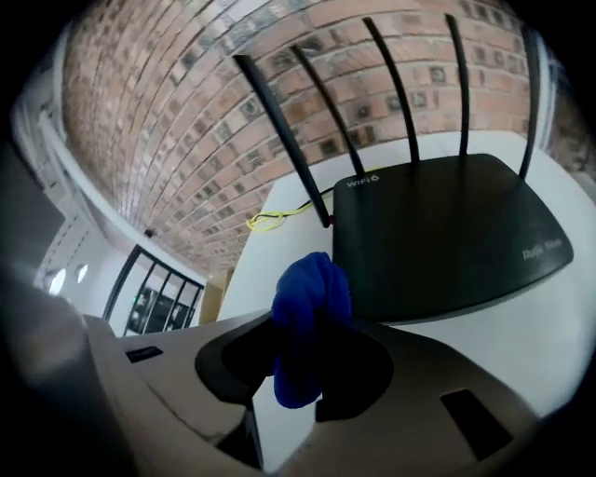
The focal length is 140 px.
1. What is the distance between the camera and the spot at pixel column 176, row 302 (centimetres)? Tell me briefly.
The depth of the spot at pixel column 176, row 302 is 106.2 centimetres.
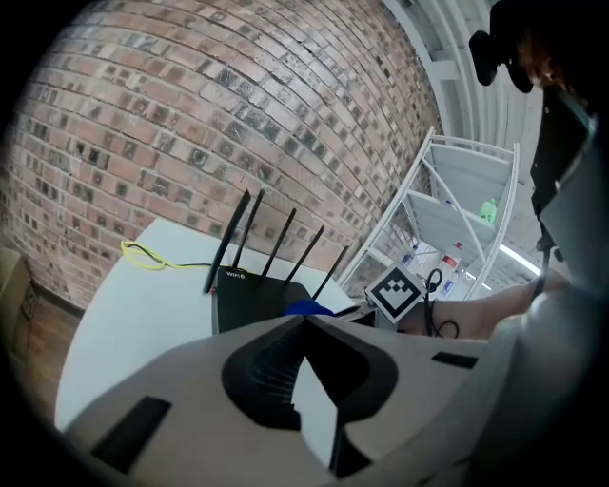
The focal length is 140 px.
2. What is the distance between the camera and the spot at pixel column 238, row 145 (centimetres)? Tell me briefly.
The depth of the spot at pixel column 238, row 145 is 36.1 centimetres.
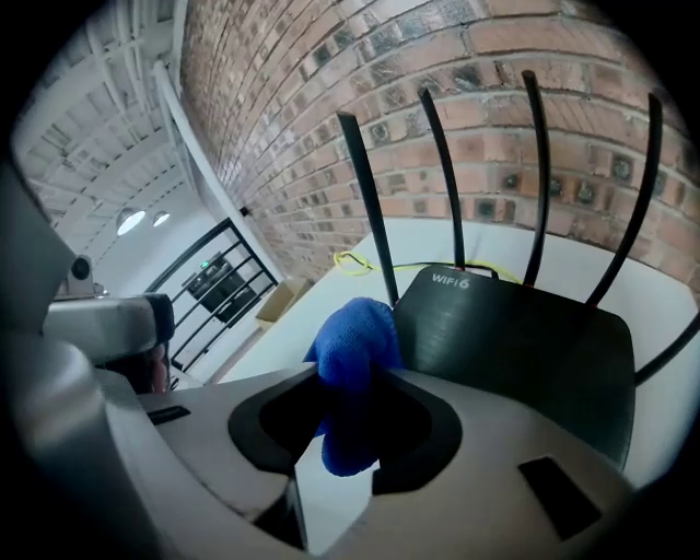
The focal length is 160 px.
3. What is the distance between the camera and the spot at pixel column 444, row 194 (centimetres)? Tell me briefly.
The depth of the spot at pixel column 444, row 194 is 30.2 centimetres.
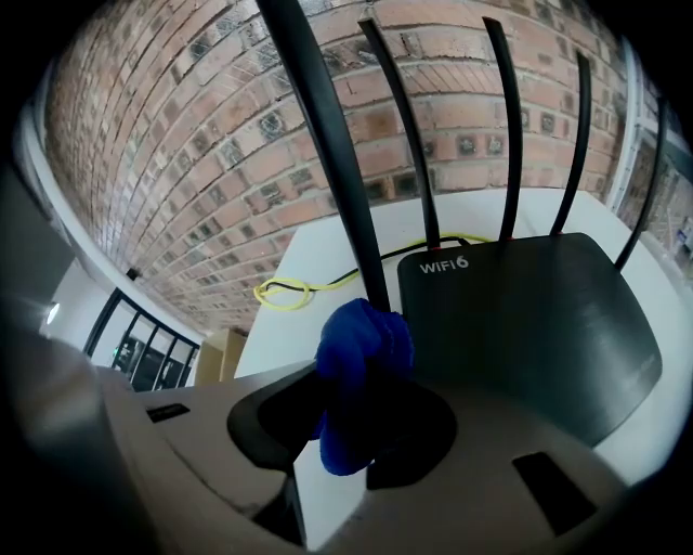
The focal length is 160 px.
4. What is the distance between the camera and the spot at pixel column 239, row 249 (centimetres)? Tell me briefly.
The depth of the spot at pixel column 239, row 249 is 45.2 centimetres.
